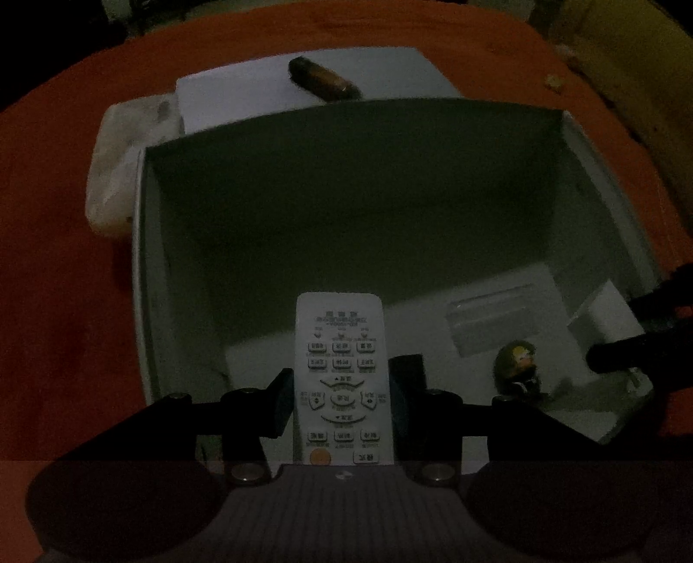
**Question:** depth from camera for the spot at (153, 224)
**Answer:** 15.1 centimetres

**Question:** The spot at (510, 346) from the spot at (224, 126), distance?
**Answer:** 26.3 centimetres

**Question:** Would you say the spot at (241, 94) or the spot at (510, 346) is farther from the camera?
**Answer:** The spot at (241, 94)

**Question:** Give me the depth of the spot at (183, 296).
**Answer:** 18.5 centimetres

**Question:** Given 12 centimetres, is the spot at (590, 383) nearer the camera than that?
**Answer:** No

**Question:** How do the spot at (190, 279) and the spot at (224, 126) compare, which is closer to the camera?
**Answer:** The spot at (224, 126)

**Question:** Compute the norm of the vector from the spot at (241, 94) to the spot at (590, 383).
**Answer:** 48.9 centimetres

